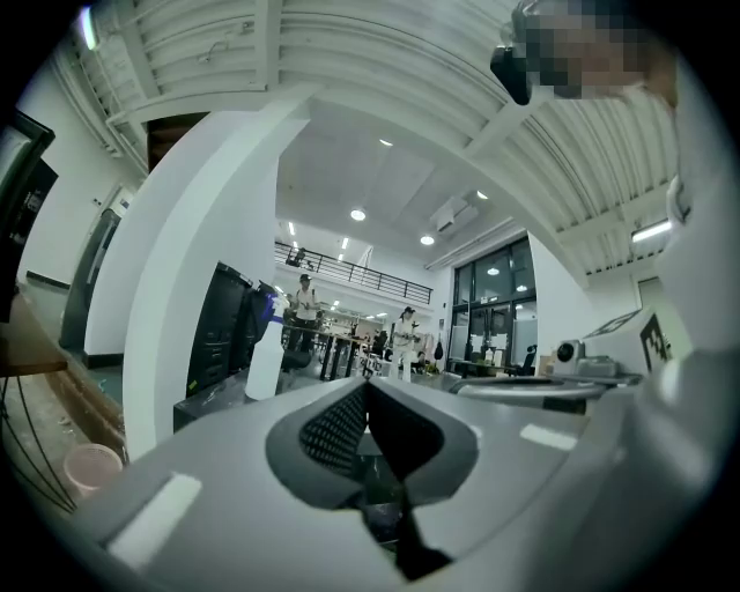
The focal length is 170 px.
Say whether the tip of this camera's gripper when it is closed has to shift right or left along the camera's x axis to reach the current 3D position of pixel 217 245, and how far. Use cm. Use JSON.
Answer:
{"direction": "left", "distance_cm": 69.8}

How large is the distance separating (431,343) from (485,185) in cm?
576.5

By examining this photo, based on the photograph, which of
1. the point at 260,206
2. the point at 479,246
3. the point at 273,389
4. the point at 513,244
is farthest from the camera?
the point at 479,246

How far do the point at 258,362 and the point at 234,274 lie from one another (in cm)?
92.7

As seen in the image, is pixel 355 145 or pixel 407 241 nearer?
pixel 355 145

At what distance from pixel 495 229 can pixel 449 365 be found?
4907mm

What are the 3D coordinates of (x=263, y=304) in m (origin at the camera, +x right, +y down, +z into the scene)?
(-1.060, 0.097, 1.572)

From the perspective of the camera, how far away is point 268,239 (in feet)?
9.780

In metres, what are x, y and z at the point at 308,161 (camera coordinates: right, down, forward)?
(-1.845, -3.996, 4.299)

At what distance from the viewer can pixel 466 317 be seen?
224.81 inches

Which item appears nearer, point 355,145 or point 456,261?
point 355,145

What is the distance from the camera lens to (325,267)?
6.593 meters

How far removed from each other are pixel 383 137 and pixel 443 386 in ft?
16.187

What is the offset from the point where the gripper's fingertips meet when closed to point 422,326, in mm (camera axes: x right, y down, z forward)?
(2116, 1232, 6718)

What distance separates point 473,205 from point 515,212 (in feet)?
13.343

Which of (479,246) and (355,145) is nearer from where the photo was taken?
(355,145)

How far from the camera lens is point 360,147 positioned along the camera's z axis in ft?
12.329

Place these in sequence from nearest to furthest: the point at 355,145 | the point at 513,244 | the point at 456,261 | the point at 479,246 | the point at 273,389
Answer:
the point at 273,389
the point at 355,145
the point at 513,244
the point at 479,246
the point at 456,261

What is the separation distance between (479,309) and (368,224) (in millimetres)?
5052

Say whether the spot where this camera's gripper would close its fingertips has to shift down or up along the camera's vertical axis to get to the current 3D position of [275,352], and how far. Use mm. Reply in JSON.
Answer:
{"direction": "down", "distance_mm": 89}

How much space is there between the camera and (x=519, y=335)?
374.3cm

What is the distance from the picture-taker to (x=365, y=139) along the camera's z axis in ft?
11.506

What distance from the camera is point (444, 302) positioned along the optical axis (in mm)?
6527

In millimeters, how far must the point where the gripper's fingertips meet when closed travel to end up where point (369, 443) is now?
326

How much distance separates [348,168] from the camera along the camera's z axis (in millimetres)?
4443

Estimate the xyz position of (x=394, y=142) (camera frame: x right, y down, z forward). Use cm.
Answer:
(20.1, -123.5, 114.3)

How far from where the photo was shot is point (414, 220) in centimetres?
586.4
